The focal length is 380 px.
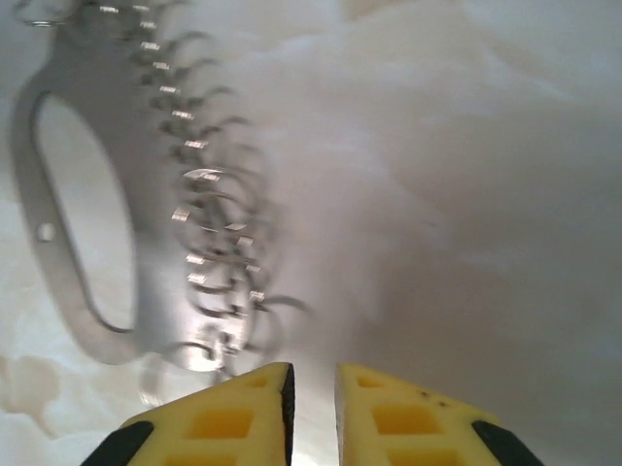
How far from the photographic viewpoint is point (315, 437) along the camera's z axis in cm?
11.3

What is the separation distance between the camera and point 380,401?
7.1cm

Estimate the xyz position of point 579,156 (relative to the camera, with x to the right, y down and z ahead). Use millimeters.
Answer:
(67, -20, 95)

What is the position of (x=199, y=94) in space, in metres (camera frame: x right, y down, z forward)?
(-0.039, -0.049, 0.132)

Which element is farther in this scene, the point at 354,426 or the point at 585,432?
the point at 585,432

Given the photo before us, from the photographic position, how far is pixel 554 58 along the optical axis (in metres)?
0.098

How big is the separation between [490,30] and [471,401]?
100mm

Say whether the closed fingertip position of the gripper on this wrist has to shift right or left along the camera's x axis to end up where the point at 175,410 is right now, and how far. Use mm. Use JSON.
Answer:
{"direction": "left", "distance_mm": 25}

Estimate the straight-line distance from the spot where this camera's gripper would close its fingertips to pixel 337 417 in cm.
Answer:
1.8

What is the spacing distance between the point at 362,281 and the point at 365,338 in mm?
16

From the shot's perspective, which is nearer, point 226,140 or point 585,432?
point 585,432

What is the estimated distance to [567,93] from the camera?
0.096 metres

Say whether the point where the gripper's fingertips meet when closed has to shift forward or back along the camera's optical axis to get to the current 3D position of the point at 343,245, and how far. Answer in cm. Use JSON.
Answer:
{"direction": "forward", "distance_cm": 2.0}

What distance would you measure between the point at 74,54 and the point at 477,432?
0.605 ft

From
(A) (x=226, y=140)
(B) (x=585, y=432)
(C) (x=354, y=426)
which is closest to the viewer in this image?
(C) (x=354, y=426)

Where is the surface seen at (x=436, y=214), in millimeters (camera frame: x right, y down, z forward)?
(35, -6, 105)

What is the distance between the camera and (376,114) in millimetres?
112

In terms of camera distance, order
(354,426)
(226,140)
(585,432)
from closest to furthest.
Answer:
(354,426) → (585,432) → (226,140)

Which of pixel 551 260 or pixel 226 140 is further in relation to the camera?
pixel 226 140

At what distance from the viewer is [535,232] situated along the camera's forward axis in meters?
0.097

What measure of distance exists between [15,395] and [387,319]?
0.154 metres

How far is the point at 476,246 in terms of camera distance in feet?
0.334

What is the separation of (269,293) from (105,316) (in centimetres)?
6.7

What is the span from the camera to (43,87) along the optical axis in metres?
0.157

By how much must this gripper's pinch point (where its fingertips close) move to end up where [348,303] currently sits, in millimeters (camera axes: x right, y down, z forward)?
(10, -16, 19)

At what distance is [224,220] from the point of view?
12.6 centimetres

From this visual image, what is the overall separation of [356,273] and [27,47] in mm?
169
